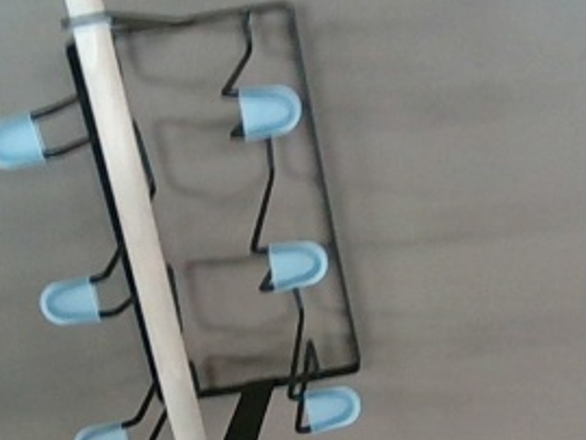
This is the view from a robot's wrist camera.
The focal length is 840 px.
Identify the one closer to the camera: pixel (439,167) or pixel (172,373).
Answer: Pixel (172,373)
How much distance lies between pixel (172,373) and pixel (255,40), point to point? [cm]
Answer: 23 centimeters
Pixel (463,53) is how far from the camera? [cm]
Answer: 49 centimeters
